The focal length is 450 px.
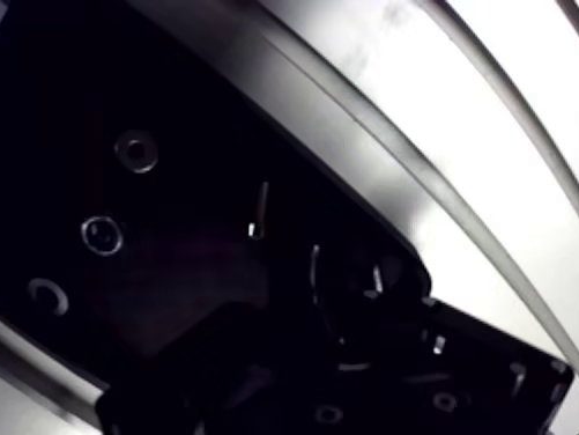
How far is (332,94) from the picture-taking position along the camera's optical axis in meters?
0.165

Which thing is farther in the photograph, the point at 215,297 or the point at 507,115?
the point at 215,297

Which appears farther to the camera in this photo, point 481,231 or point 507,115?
point 481,231

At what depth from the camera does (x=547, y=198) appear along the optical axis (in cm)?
18.2

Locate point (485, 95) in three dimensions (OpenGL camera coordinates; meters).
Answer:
(0.080, 0.049, -0.162)

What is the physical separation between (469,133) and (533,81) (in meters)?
0.038

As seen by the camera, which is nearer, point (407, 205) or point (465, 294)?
point (407, 205)

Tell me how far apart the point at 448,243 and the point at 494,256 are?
32 millimetres

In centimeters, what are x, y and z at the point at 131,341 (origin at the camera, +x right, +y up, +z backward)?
(-7.6, -6.1, -20.0)

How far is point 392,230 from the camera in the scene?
0.595 feet

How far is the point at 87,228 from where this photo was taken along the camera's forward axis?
0.164m

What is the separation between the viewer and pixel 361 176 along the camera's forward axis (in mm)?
176

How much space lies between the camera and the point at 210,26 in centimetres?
14.9

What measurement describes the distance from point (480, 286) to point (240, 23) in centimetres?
15.9

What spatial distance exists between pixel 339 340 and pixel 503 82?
0.404 feet

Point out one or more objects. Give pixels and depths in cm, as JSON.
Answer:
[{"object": "tray", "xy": [24, 174], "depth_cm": 15.9}]

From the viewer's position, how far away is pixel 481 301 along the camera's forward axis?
0.205 m

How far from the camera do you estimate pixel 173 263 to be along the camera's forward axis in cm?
18.1
